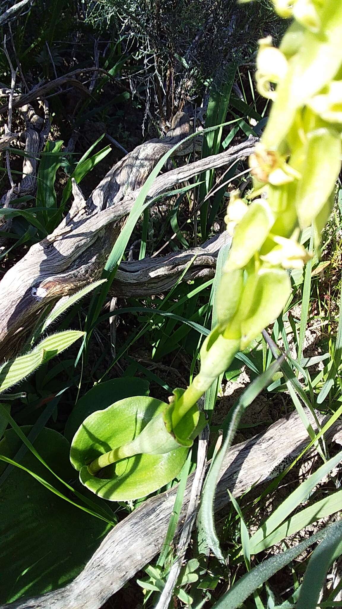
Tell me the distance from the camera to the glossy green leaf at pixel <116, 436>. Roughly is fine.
About 38 cm.
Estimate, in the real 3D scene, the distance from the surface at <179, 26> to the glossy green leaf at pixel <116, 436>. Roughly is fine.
Roughly 33 cm in a straight line.
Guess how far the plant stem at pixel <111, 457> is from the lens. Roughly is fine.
About 34 cm from the camera.
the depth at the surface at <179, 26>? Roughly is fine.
About 48 cm.
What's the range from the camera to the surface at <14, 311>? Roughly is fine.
The camera is 36 cm from the surface at <14, 311>.
